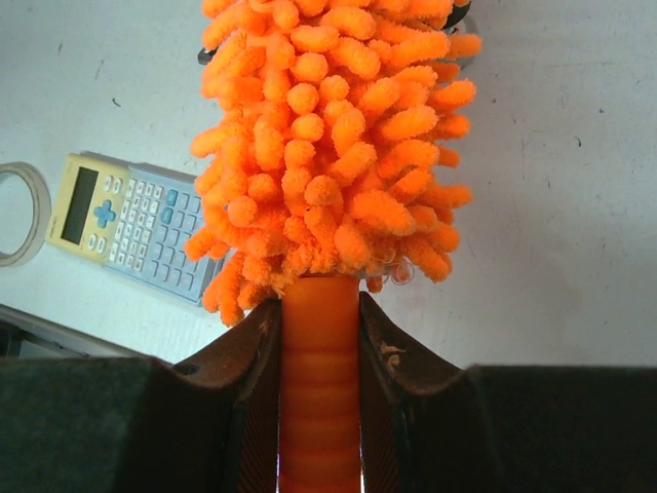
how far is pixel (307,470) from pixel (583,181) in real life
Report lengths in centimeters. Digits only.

20.3

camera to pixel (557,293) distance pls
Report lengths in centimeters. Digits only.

21.5

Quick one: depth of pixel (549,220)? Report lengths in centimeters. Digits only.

21.9

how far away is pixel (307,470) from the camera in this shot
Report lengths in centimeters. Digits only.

10.7

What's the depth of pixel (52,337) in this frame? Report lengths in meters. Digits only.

0.338

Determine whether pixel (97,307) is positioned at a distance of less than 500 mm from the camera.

yes

